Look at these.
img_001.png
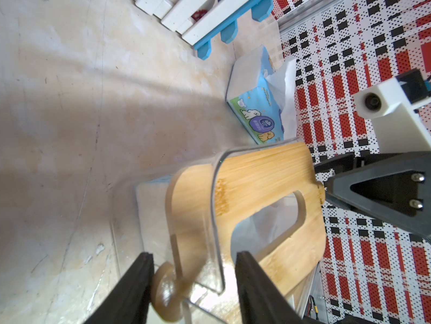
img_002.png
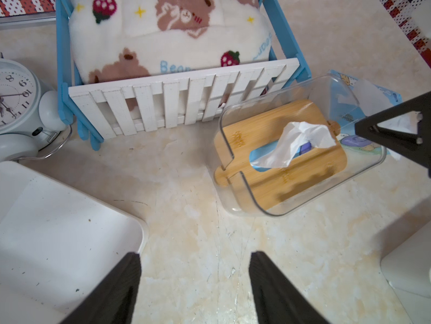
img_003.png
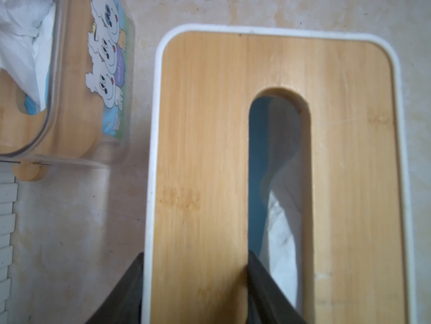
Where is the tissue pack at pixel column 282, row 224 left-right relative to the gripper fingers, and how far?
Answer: right by 4.2 centimetres
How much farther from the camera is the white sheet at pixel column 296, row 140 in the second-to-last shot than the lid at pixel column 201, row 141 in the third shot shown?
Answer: 13.7 centimetres
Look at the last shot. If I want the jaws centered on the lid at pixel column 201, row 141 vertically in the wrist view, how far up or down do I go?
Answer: up by 5.8 centimetres
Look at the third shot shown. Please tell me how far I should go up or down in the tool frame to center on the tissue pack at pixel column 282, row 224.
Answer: up by 2.3 centimetres
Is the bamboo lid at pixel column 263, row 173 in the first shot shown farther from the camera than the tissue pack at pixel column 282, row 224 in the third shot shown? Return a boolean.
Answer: true
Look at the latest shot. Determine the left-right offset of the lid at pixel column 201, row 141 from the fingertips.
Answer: right by 0.3 centimetres
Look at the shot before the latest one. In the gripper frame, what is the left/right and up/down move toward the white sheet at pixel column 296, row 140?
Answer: right by 12.4 centimetres, then up by 0.8 centimetres
